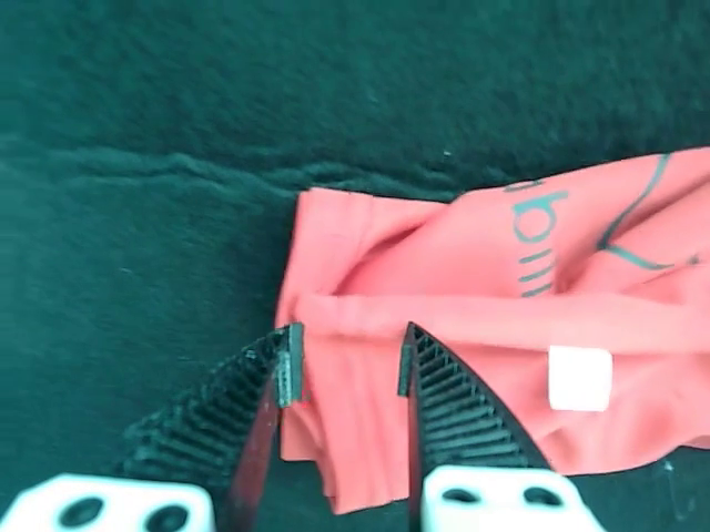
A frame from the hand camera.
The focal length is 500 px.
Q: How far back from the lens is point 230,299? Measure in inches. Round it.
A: 6
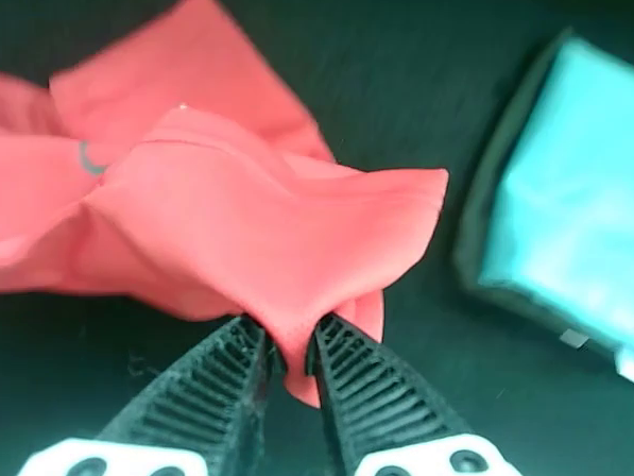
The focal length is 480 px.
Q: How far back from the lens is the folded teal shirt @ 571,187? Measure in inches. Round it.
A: 10
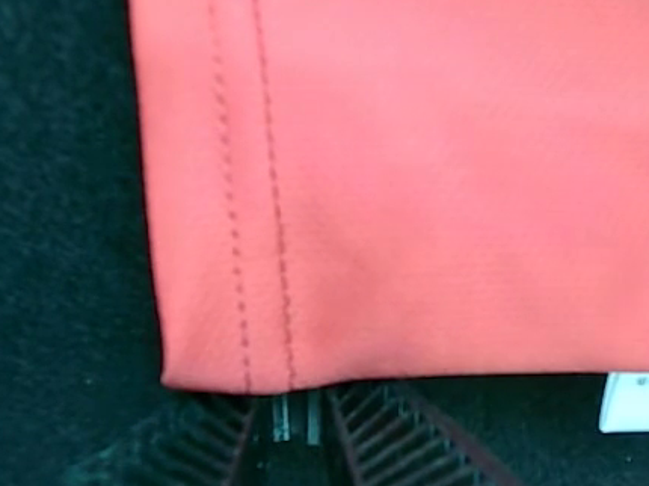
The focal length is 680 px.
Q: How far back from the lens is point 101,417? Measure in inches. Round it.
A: 5
